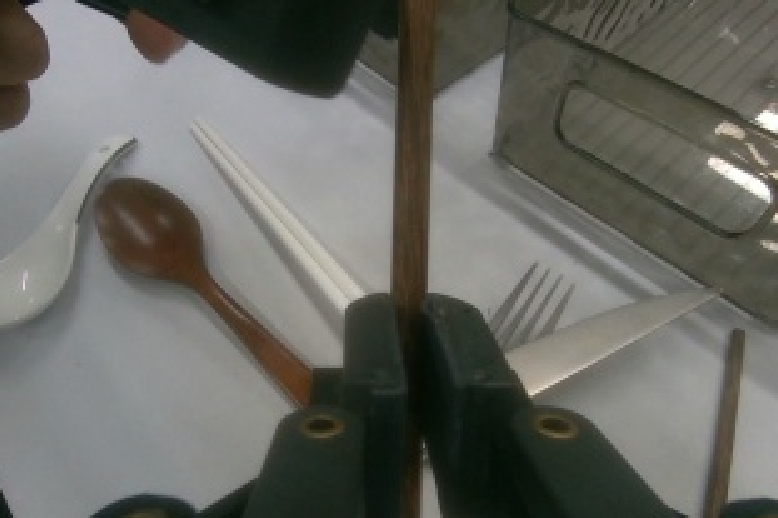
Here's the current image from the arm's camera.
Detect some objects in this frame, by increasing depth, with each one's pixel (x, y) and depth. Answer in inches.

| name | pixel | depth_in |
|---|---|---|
| silver fork | [534, 309] | 8.9 |
| brown wooden spoon | [143, 226] | 9.6 |
| white chopstick | [328, 276] | 9.6 |

